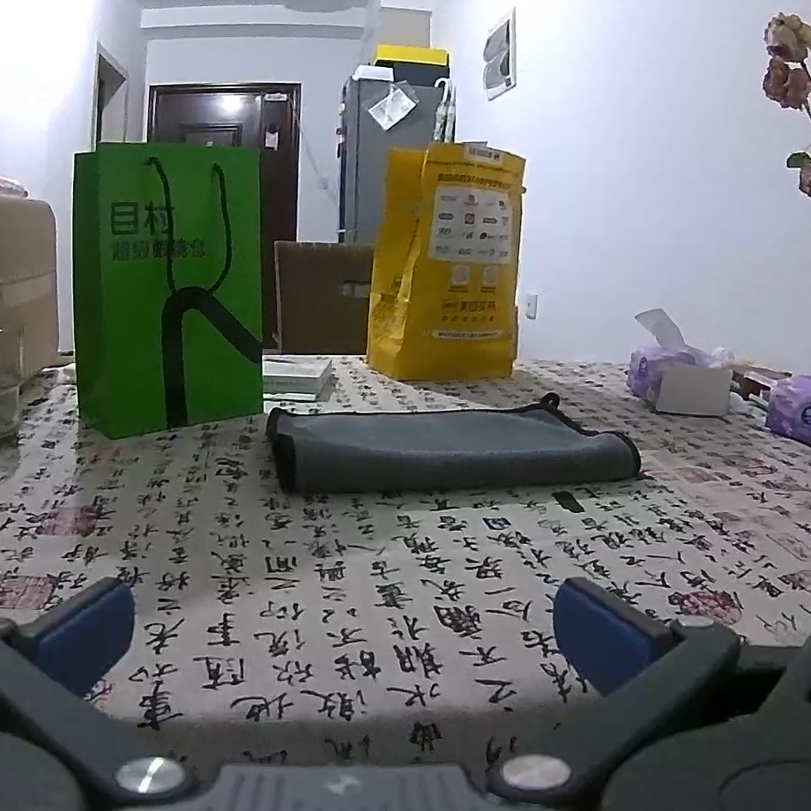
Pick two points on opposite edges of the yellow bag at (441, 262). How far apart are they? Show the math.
Physical span ≈ 19.0 cm
Edge pixels: (374, 260), (516, 266)
Span in the image = √((516 − 374)² + (266 − 260)²) = 142 px
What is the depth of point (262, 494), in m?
0.46
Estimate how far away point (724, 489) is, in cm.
48.4
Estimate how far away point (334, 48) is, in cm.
442.5
